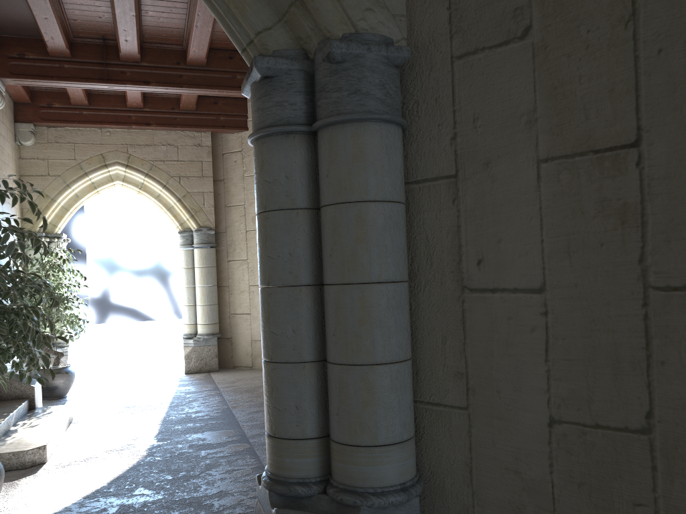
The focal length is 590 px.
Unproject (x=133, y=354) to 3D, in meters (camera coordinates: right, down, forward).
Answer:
(-3.36, 1.12, 9.53)

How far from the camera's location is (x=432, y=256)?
1.79m

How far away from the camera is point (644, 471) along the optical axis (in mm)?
1398

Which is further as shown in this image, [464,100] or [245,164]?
[245,164]

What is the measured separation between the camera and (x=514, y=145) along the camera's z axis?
1.60m

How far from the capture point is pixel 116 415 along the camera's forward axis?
501 cm

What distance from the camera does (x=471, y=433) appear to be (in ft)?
5.65

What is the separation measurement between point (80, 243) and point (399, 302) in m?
7.90

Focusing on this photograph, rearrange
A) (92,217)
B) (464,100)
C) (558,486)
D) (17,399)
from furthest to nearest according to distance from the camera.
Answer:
(92,217), (17,399), (464,100), (558,486)

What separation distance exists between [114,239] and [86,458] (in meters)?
5.49

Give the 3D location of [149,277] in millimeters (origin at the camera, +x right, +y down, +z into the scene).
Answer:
(-2874, -107, 8824)

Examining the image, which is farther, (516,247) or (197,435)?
(197,435)

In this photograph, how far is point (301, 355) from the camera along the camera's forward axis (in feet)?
5.87

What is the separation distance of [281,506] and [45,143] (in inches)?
248

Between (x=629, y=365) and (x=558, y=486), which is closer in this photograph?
(x=629, y=365)

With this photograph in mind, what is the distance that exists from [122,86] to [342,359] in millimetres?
4759

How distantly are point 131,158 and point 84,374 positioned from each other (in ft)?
9.13

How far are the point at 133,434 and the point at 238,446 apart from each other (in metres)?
0.95

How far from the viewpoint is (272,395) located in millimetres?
1829

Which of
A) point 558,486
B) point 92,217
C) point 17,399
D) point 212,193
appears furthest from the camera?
point 92,217

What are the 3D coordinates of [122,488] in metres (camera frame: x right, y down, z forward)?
(-1.17, 1.09, 3.16)

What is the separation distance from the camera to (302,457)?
5.88 ft

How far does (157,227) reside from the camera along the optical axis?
29.1ft
